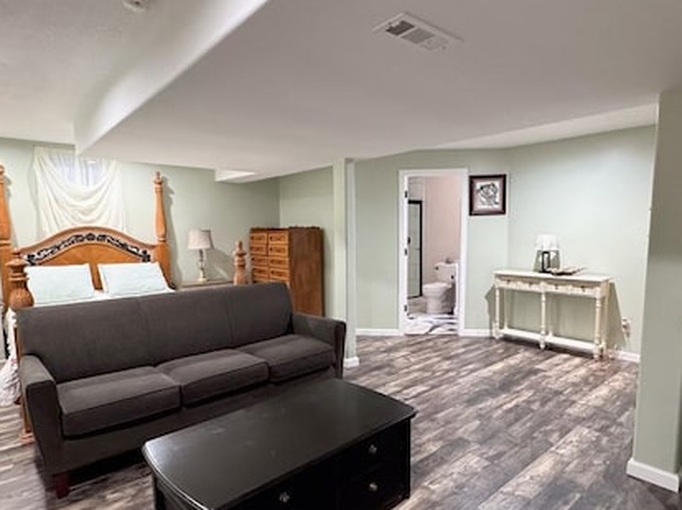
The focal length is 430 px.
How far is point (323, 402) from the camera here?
2.20 meters

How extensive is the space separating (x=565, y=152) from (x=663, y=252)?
290 centimetres

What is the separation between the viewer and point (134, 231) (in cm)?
532

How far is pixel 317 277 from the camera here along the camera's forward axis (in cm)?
539

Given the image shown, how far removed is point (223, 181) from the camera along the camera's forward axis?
19.4 feet

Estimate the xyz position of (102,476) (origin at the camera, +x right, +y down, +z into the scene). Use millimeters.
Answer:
(-1365, 1283, 2445)

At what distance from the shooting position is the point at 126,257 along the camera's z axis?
5.15 meters

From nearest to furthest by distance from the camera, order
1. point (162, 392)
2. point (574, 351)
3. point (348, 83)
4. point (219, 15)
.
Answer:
point (219, 15)
point (348, 83)
point (162, 392)
point (574, 351)

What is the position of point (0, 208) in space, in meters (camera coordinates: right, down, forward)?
(-3.43, -0.46, 4.49)

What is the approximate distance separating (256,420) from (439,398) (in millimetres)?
1850

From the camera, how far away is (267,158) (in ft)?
13.4

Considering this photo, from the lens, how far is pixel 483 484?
2229 millimetres

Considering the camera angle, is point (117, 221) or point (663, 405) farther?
point (117, 221)

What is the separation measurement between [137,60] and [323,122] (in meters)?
1.05

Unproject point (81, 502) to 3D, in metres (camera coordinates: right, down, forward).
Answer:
(-1.34, 1.29, 2.20)

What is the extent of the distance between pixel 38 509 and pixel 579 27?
320cm

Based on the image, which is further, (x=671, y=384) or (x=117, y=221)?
(x=117, y=221)

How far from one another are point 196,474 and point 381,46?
174cm

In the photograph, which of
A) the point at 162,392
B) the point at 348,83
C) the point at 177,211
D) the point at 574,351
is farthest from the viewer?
the point at 177,211

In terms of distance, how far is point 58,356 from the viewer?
2.74 m

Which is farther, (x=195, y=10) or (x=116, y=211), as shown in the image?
(x=116, y=211)

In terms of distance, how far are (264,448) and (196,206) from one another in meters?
4.55

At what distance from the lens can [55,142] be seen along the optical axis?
4.80 meters
